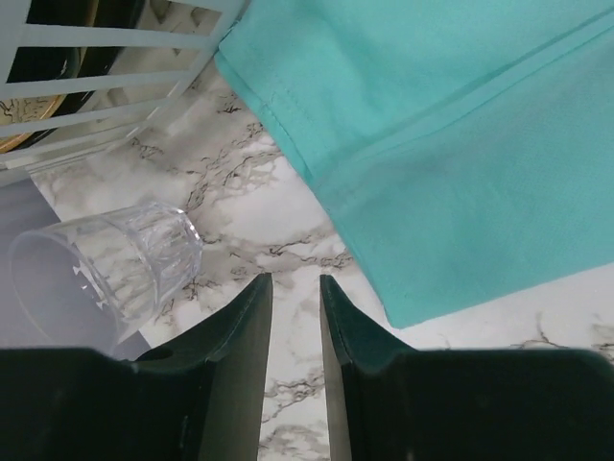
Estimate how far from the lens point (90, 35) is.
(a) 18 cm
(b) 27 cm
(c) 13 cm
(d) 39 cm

c

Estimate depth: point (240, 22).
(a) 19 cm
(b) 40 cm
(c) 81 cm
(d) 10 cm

a

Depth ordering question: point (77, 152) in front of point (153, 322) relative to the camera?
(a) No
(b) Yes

b

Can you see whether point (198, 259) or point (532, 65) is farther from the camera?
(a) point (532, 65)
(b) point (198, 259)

b

